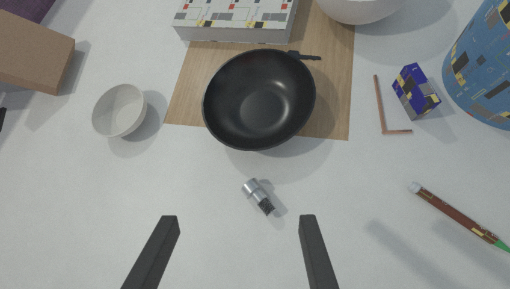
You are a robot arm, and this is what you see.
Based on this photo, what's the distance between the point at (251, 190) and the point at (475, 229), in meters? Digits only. 0.224
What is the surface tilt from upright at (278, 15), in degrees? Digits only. 90
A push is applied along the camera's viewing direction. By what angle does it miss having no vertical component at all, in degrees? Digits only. 67
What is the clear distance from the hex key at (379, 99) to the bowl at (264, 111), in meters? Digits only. 0.086
